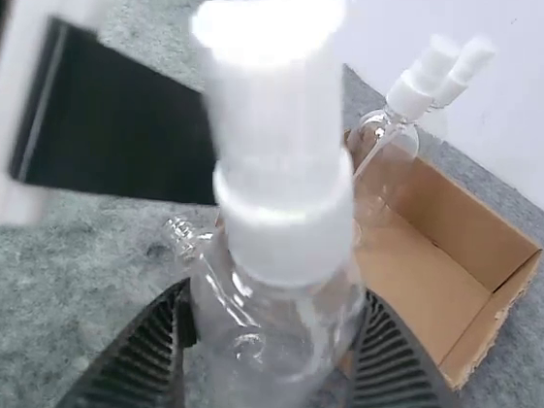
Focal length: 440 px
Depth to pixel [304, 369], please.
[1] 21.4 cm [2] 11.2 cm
2
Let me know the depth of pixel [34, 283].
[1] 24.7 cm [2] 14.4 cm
1
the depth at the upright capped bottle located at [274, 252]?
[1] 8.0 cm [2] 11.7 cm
1
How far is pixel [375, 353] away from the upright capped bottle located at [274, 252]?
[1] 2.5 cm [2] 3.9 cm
2
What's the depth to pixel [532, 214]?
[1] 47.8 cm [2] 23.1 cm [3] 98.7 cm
1
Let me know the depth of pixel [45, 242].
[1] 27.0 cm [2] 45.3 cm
1
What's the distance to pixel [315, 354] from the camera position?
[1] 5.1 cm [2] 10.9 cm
2
